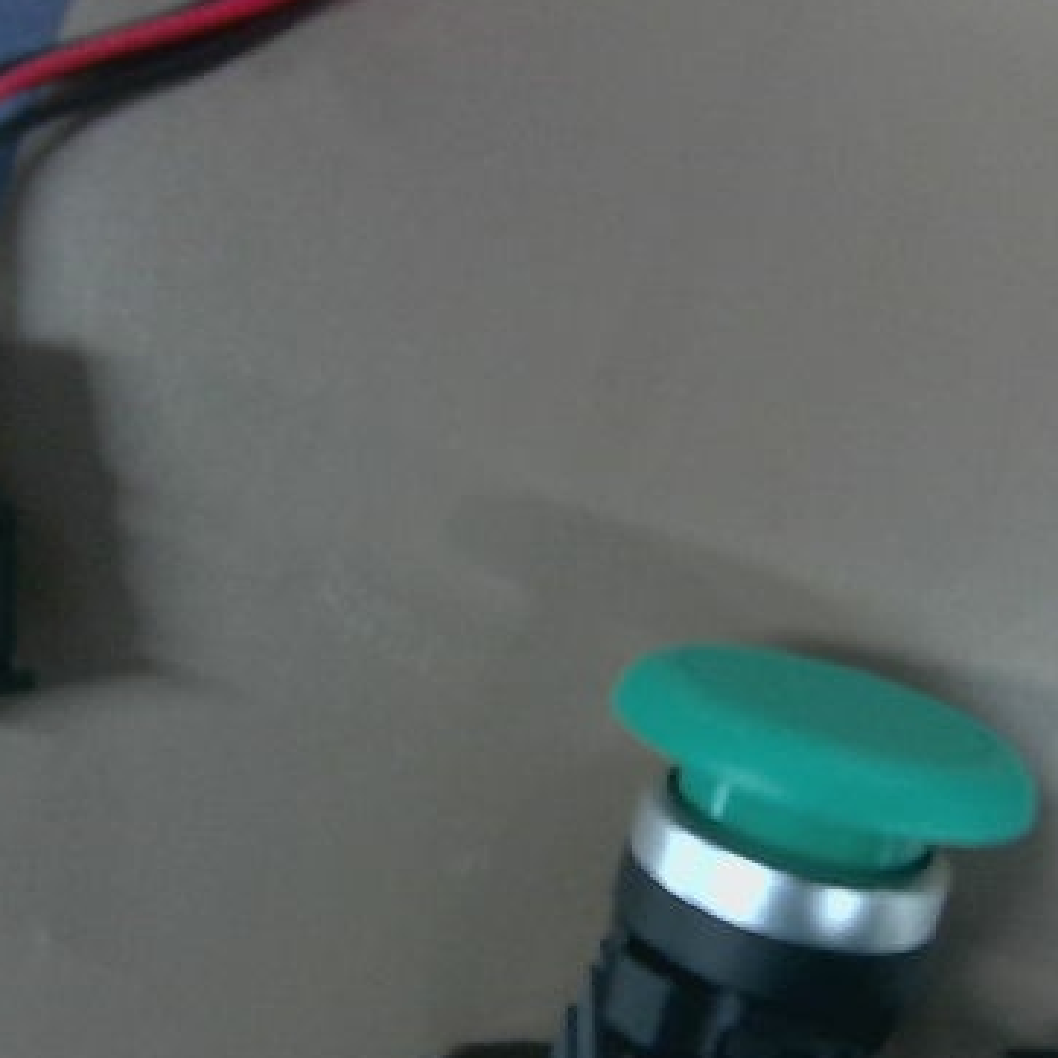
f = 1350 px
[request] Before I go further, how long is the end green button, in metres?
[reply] 0.038 metres
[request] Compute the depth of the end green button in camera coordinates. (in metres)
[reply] 0.115 metres
